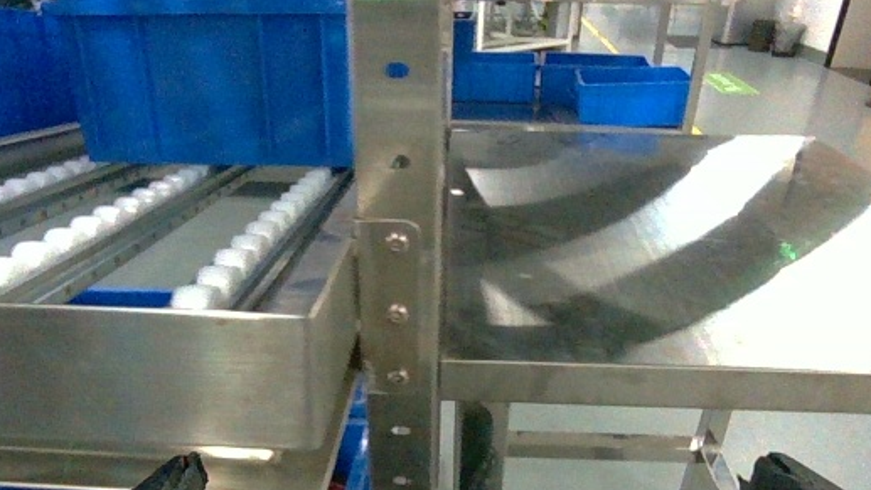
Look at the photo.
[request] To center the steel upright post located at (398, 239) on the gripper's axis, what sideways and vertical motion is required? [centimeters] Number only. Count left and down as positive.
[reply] [2.0, 8.9]
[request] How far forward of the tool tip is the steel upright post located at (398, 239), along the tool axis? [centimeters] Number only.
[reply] 29.4
